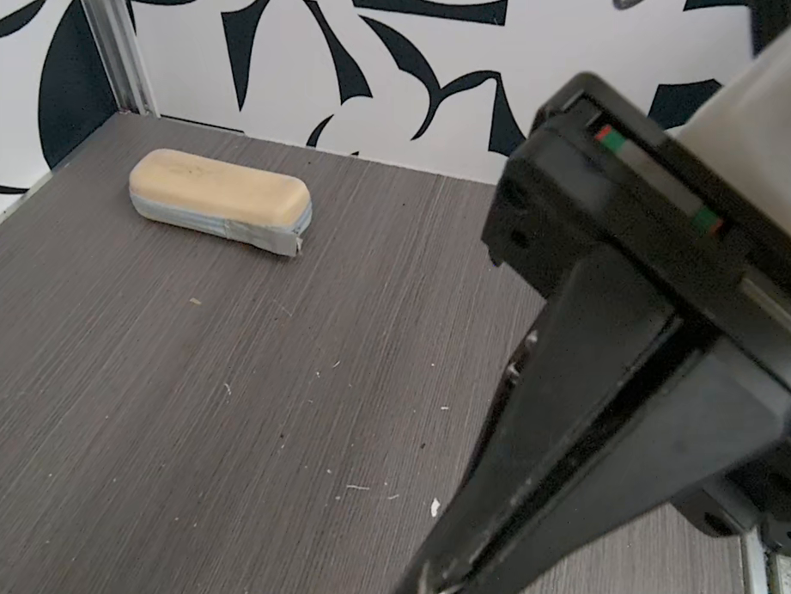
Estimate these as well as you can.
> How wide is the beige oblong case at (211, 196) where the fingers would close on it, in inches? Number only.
2.7
